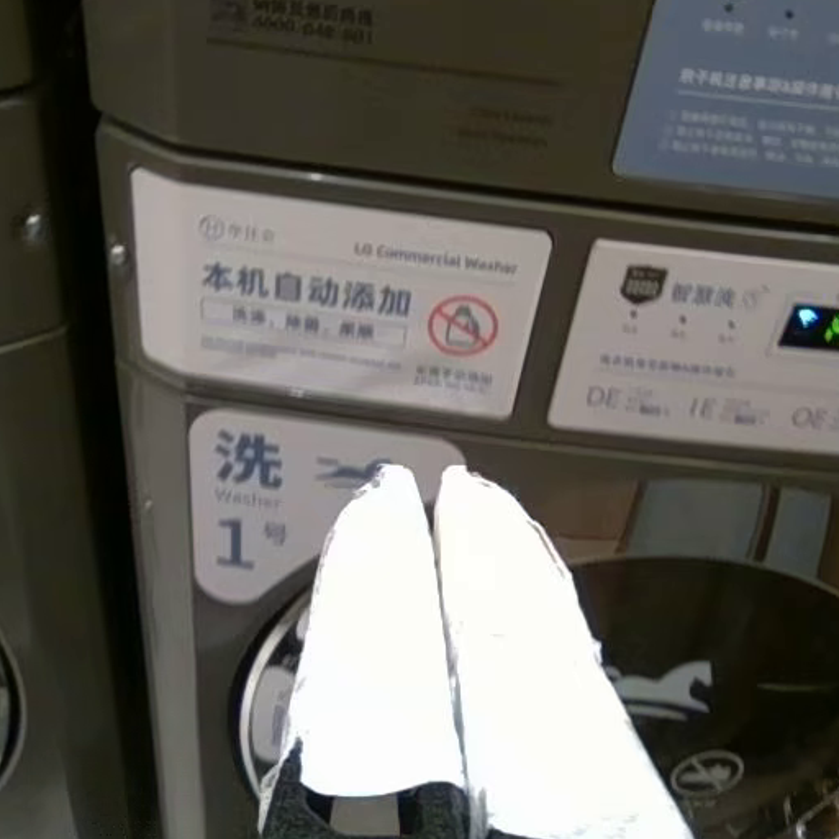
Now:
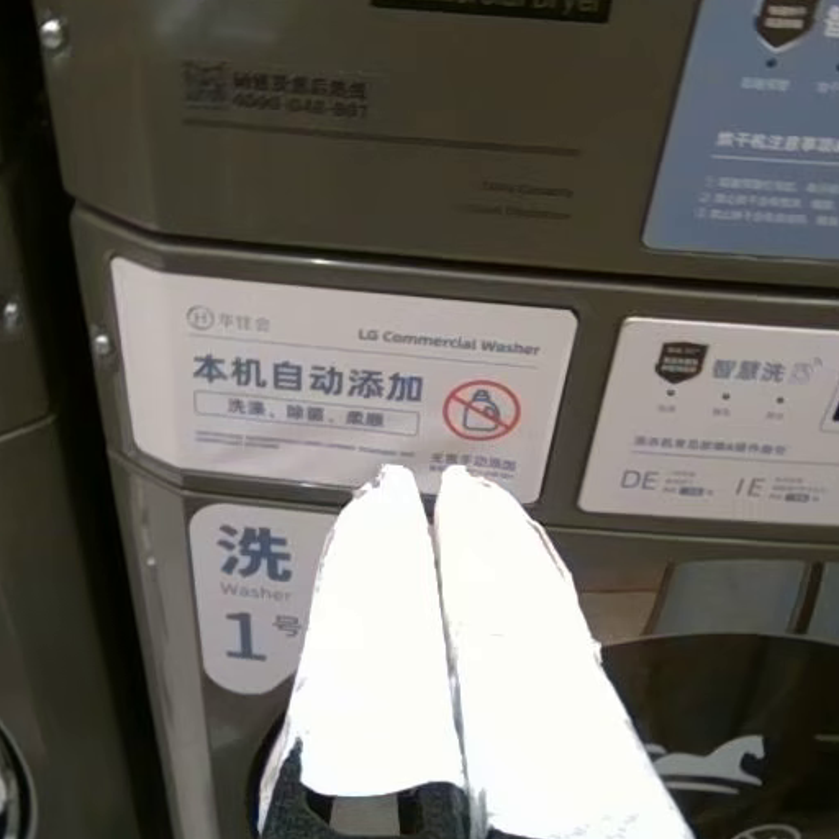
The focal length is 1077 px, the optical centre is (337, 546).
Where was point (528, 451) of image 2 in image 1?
[503, 366]
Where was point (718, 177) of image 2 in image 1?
[680, 112]
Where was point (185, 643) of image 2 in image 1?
[178, 549]
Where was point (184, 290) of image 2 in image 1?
[198, 201]
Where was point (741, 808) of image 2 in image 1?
[691, 737]
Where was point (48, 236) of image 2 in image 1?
[71, 153]
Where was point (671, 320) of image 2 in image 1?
[635, 244]
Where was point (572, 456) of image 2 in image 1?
[543, 372]
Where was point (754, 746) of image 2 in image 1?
[703, 672]
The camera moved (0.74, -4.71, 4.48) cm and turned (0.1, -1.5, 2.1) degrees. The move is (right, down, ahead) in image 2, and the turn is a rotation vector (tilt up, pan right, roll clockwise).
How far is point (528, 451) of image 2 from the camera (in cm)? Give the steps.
Match in image 1: (503, 366)
Lens distortion: small
With the camera's turn undone = (503, 366) rotated by (-0.1, 1.5, -2.1) degrees = (525, 361)
Disparity in y = 361 - 451 = -90 px
Pixels from centre = 361 - 546 = -185 px
Depth = (focal length * move down - pixels from centre * move ahead) / disparity = (1077 * (-4.71) - (-185) * 4.48) / (-90) = (-5072.67 - (-828.8)) / (-90) = -4243.87 / (-90) = 47.2 cm
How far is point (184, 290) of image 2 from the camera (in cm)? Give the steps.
Match in image 1: (198, 201)
Lens distortion: small
With the camera's turn undone = (198, 201) rotated by (-0.1, 1.5, -2.1) degrees = (214, 209)
Disparity in y = 209 - 290 = -81 px
Pixels from centre = 209 - 546 = -337 px
Depth = (focal length * move down - pixels from centre * move ahead) / disparity = (1077 * (-4.71) - (-337) * 4.48) / (-81) = (-5072.67 - (-1509.76)) / (-81) = -3562.91 / (-81) = 44.0 cm
